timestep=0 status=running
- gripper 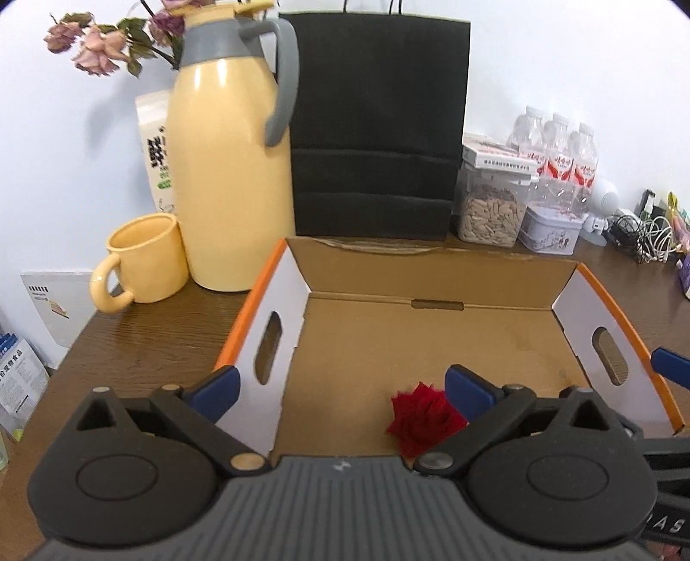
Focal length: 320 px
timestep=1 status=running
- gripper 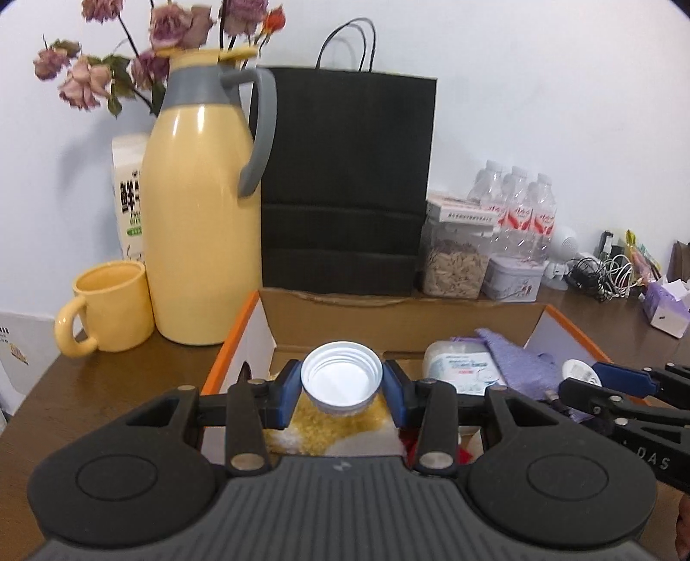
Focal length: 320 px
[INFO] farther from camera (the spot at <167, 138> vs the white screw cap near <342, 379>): The spot at <167, 138>.
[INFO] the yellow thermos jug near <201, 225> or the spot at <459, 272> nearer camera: The yellow thermos jug near <201, 225>.
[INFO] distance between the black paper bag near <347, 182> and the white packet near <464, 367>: 28.9 centimeters.
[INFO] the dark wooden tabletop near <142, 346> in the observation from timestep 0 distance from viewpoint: 27.9 centimeters.
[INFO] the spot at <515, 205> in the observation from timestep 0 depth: 41.4 centimeters.
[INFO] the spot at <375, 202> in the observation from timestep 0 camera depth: 44.3 centimeters.
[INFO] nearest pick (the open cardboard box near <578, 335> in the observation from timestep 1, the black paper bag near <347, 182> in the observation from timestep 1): The open cardboard box.
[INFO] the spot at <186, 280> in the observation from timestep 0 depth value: 36.9 centimeters.
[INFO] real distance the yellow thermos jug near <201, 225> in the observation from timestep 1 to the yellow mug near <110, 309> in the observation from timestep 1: 13.8 centimeters.
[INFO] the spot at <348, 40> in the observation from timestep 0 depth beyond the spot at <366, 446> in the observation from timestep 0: 11.1 centimeters.
